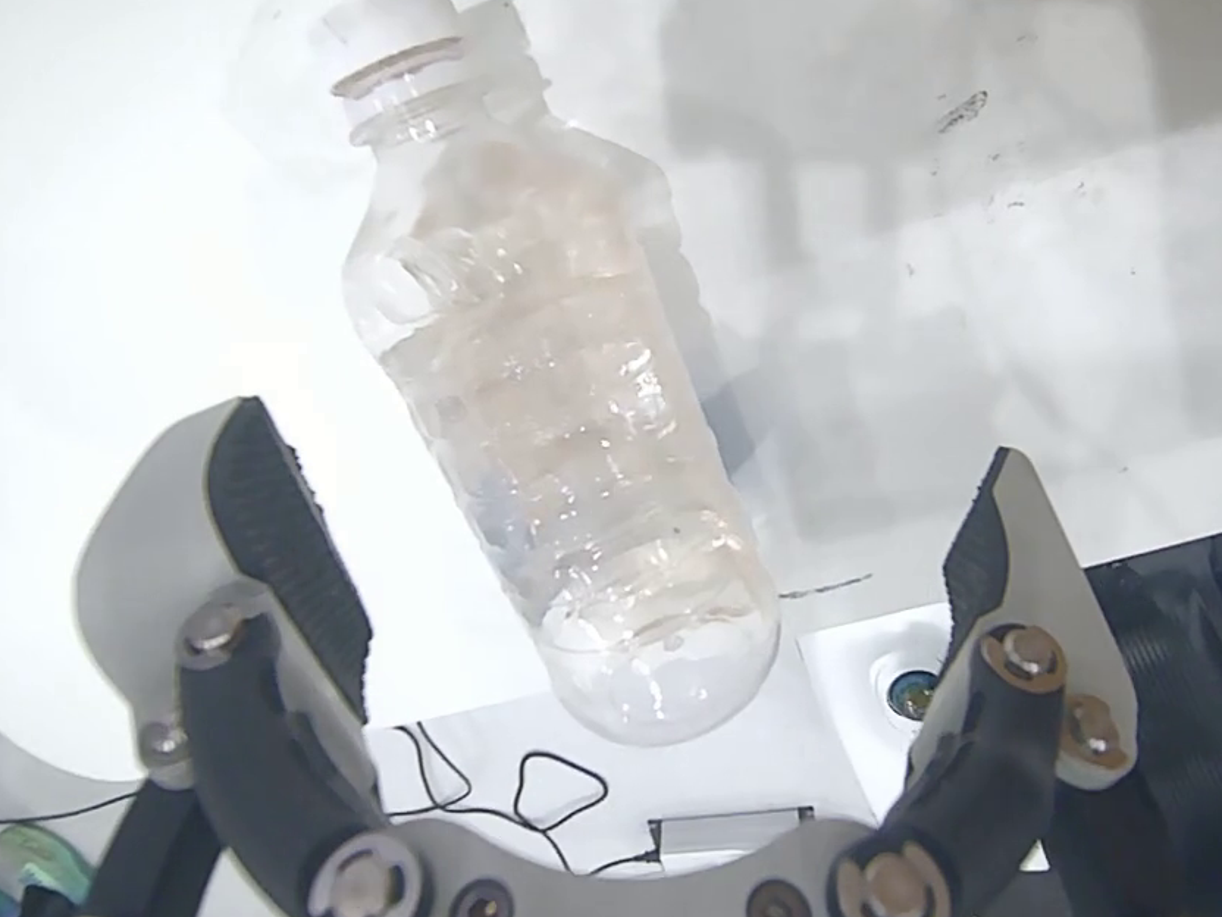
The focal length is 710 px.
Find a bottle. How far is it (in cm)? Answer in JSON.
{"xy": [498, 285], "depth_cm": 14.3}
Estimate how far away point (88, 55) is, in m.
0.174
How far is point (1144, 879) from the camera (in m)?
0.069
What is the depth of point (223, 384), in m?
0.214
